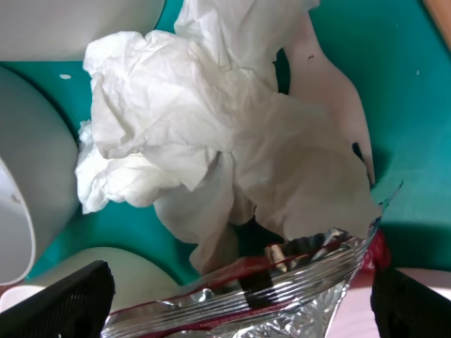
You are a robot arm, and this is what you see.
Prompt: gripper pushed 0.016 m where it points... still short of the white bowl at <9, 149>? (yes/no)
Response: yes

Prompt: How much up-down offset separates the white bowl at <9, 149> from the TCP's approach line in the tool frame? Reply in plain English.
Response: Looks like 0.03 m up.

Prompt: The white bowl at <9, 149> sideways from the fingers: how far? Reply in plain English.
Response: Approximately 0.09 m to the left.

